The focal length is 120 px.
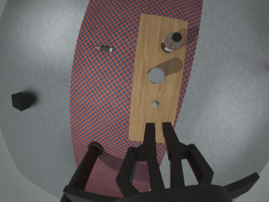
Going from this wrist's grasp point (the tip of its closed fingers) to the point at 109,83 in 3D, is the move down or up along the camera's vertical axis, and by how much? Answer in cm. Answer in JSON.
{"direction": "up", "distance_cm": 10.9}

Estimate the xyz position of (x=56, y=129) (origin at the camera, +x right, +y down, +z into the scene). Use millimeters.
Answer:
(-1298, 451, 1609)

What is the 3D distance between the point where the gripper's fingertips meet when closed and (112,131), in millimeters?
477

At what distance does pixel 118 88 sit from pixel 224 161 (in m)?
2.365

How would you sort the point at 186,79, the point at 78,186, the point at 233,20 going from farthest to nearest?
the point at 233,20
the point at 186,79
the point at 78,186

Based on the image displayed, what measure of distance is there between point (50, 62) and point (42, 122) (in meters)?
1.059

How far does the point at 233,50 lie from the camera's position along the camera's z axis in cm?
106.4

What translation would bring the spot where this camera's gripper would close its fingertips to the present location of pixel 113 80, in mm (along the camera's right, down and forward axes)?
(-125, -118, 369)

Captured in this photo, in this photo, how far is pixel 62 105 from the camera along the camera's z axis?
1.481 m

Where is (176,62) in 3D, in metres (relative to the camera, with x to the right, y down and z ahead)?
(0.178, -0.167, 0.458)

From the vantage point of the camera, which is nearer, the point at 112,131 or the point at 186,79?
the point at 186,79

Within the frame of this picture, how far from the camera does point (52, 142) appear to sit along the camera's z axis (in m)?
1.713

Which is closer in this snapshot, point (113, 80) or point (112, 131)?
point (113, 80)

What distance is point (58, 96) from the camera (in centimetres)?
145.0

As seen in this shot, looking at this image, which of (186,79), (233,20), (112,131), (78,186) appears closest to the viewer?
(78,186)

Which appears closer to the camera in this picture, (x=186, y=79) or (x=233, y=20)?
(x=186, y=79)

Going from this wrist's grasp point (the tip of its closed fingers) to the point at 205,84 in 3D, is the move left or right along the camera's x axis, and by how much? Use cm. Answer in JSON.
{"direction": "right", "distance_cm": 84.0}

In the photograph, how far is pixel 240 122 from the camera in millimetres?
1322

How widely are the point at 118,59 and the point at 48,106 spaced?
5.541 feet

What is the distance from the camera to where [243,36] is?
975mm

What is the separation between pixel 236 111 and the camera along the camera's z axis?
1.281 m

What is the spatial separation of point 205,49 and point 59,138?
2537mm

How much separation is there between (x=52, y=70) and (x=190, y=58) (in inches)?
67.32

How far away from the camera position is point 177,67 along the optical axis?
0.463 metres

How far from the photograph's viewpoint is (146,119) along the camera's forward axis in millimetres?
538

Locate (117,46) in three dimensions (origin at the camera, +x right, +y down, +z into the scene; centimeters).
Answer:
(-8.0, -23.3, 46.6)

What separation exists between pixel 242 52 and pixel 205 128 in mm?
1256
